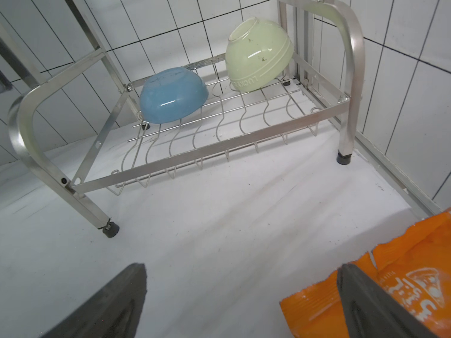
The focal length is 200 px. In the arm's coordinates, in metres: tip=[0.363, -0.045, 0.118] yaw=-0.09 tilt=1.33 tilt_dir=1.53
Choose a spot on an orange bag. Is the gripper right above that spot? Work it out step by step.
Orange bag: pixel (446, 274)
Where the gripper would land: (269, 329)
Gap right in the picture ≈ 0.128 m
Gap up in the picture ≈ 0.019 m
Picture right, in the arm's axes = (cos(yaw), sin(yaw)) = (cos(-0.09), sin(-0.09)) = (0.996, -0.090)
Picture up, in the arm's axes = (-sin(yaw), cos(yaw)) = (0.090, 0.996)
Move = gap right * picture right + gap up * picture up = 0.128 * (0.996, -0.090) + 0.019 * (0.090, 0.996) = (0.129, 0.007) m
Target = tip + move = (0.363, -0.045) + (0.129, 0.007) = (0.492, -0.038) m
Length of the move = sqrt(0.129^2 + 0.007^2) = 0.129 m
Lined up (within 0.02 m)? 0.129 >= 0.02, so no
